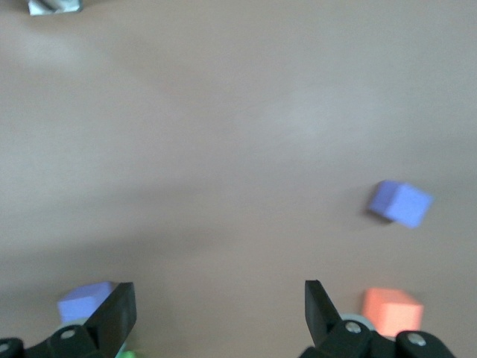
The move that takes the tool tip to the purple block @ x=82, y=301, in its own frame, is 25.0 centimeters left, 17.8 centimeters down and 29.7 centimeters forward.
